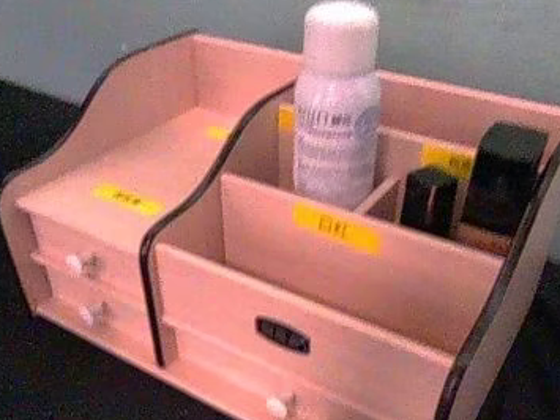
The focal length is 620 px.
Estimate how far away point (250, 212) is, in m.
0.348
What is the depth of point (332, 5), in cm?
29.3
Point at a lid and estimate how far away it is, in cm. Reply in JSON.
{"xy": [343, 26], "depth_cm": 28.4}
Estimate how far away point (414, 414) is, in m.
0.276
